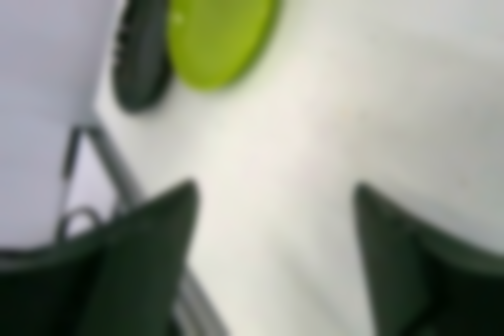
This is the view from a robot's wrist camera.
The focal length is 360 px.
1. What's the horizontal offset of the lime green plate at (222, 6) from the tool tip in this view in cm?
Left: 5.3 centimetres
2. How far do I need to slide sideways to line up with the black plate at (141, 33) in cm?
Left: 17.4 centimetres
